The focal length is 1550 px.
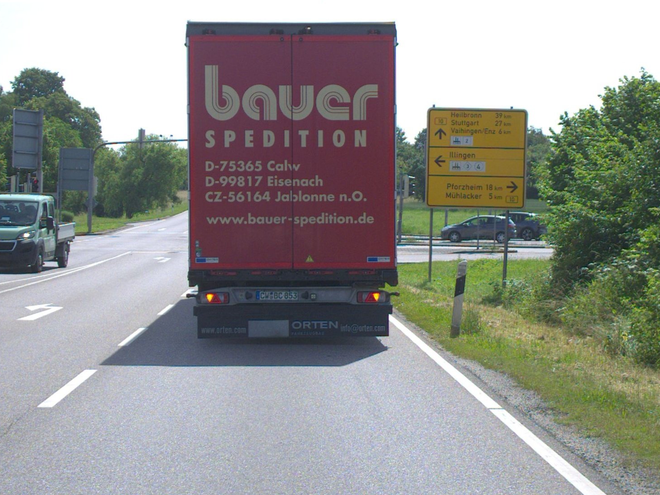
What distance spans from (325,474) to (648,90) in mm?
26578

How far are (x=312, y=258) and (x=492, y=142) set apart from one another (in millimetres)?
21086

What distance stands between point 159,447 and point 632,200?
20.7 meters

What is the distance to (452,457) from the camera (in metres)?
10.1

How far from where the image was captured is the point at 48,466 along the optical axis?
952 centimetres

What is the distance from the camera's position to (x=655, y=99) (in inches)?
1364

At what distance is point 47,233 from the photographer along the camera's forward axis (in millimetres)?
42725

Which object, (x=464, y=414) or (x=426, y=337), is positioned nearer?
(x=464, y=414)

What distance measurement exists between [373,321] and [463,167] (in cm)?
2080

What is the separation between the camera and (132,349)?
18211 millimetres

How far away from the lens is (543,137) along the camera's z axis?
127ft

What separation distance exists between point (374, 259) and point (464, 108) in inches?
833

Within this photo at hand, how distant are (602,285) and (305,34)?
9612 mm

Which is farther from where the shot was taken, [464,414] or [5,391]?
[5,391]

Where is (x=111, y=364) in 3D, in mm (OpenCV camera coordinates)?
(-2303, 1223, 16251)

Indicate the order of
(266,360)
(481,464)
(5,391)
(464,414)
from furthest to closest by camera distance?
(266,360) > (5,391) > (464,414) > (481,464)

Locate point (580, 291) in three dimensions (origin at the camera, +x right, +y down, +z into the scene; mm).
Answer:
(4622, 800, 28645)

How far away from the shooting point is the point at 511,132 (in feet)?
128

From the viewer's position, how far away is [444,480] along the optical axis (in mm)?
9205

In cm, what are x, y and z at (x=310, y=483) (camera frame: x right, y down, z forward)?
(-11, 137, 902)

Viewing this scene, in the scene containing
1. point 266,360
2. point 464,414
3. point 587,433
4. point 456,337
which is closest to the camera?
point 587,433

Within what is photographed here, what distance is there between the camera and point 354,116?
18499 millimetres

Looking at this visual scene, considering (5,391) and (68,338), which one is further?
(68,338)
